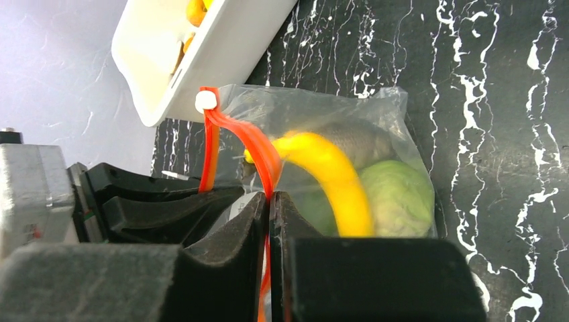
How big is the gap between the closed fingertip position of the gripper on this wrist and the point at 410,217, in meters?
0.174

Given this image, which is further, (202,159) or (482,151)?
(202,159)

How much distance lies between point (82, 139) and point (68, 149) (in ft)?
0.123

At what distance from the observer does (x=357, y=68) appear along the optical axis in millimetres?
414

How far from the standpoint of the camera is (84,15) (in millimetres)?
653

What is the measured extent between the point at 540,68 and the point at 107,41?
817mm

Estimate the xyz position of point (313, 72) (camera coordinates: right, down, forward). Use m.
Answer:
(0.046, -0.146, 0.462)

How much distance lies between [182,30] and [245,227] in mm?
712

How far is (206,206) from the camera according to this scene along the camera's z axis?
23.5cm

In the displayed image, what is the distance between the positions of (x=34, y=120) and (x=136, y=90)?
0.267 meters

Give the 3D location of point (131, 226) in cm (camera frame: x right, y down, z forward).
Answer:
(-9.4, 3.8, 17.7)

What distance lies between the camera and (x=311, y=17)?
47.8 centimetres

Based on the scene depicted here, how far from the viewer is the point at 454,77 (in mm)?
335

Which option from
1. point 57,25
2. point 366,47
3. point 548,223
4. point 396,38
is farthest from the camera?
point 57,25

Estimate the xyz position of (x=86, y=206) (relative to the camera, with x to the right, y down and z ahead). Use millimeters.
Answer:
(-126, 27, 183)

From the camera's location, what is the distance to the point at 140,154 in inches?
30.49

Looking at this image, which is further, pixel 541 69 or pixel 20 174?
pixel 541 69

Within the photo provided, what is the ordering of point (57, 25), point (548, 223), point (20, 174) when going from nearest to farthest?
point (20, 174) → point (548, 223) → point (57, 25)

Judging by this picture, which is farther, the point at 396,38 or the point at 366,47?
the point at 366,47

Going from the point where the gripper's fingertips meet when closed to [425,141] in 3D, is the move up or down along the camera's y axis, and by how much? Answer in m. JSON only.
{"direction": "up", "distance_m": 0.044}

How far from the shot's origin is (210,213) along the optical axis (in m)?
0.244

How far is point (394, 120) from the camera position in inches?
14.30

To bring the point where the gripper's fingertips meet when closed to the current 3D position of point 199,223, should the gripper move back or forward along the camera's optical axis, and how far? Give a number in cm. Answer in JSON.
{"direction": "forward", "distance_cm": 8.8}

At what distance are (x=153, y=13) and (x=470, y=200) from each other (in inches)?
27.04

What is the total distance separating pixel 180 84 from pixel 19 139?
1.032ft

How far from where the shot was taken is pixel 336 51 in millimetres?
440

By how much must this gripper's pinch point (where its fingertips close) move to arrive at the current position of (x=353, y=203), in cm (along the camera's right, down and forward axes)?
(6.8, 1.7, 10.2)
